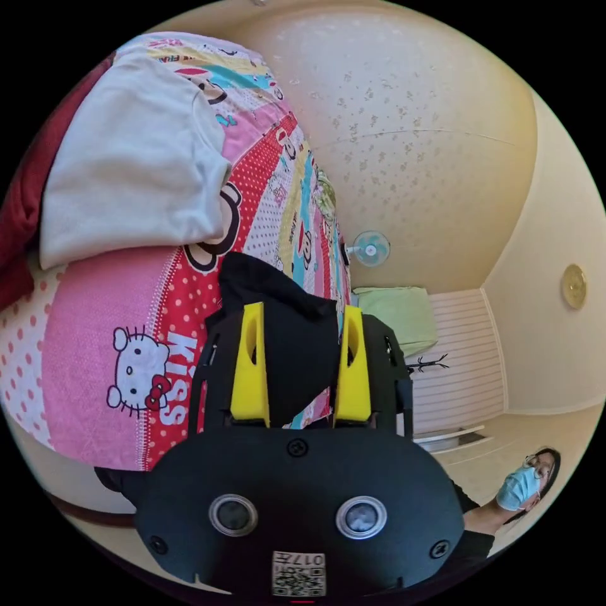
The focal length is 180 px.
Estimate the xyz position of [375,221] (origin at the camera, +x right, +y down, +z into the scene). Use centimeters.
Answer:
(76.9, -96.1, 173.0)

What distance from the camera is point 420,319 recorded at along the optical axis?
8.138 feet

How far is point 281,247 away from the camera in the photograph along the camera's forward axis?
532mm

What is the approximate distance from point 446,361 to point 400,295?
4.441ft

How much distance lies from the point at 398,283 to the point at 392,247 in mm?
850

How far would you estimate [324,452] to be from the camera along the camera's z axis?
0.045 meters

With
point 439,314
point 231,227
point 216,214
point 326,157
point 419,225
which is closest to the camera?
point 216,214

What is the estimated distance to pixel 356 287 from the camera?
2.848 meters

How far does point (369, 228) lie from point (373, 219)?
0.135m

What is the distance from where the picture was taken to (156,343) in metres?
0.163

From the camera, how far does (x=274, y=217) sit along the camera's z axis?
49.6cm

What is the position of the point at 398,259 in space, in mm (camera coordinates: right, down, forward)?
(1282, -690, 2215)

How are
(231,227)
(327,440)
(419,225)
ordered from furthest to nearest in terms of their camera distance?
(419,225)
(231,227)
(327,440)

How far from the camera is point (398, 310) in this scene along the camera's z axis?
2590 millimetres

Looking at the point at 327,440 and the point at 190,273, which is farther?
the point at 190,273

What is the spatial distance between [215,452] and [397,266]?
2.743 m

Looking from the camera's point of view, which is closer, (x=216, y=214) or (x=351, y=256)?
(x=216, y=214)

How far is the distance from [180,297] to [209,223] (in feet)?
0.365

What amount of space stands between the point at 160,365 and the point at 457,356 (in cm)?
343.9

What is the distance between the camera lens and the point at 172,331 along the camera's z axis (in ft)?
0.609

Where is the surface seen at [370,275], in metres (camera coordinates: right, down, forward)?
(0.977, -0.518, 2.571)

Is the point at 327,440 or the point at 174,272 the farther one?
the point at 174,272

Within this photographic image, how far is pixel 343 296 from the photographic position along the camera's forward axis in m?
1.484
